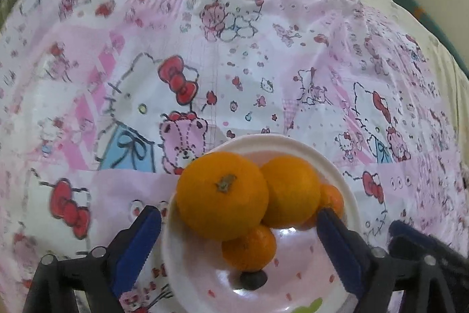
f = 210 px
Prompt: If a hook dragged the pink cartoon-print cloth seen at column 145, row 52 horizontally until it lined up with the picture's centre, would it move left or right?
Response: Right

Prompt: If this image were displayed normally, would the part of the pink cartoon-print cloth seen at column 145, row 52 show up on the right or left half?
Response: Left

